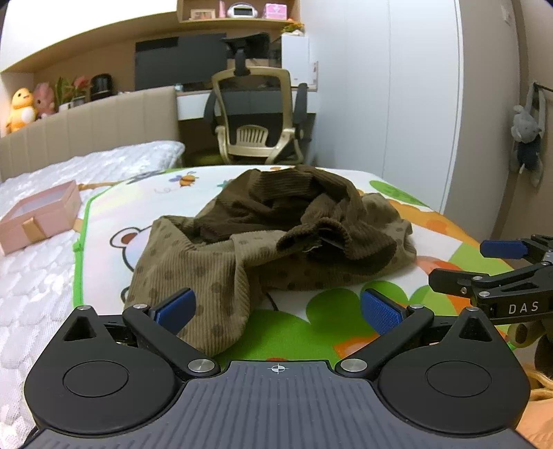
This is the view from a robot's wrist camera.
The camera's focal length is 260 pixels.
### Camera-wise, the surface at (184, 247) or the surface at (264, 125), which is closer?
The nearer one is the surface at (184, 247).

### Work out how much farther the surface at (331, 43) lies from the camera than the surface at (284, 281) does. (in meters)
Roughly 0.945 m.

### Estimate the distance between the camera and the surface at (207, 43). (in meters)
Around 1.464 m.

### Under 0.2 m from the camera, the surface at (404, 246)? Answer yes or no.
no

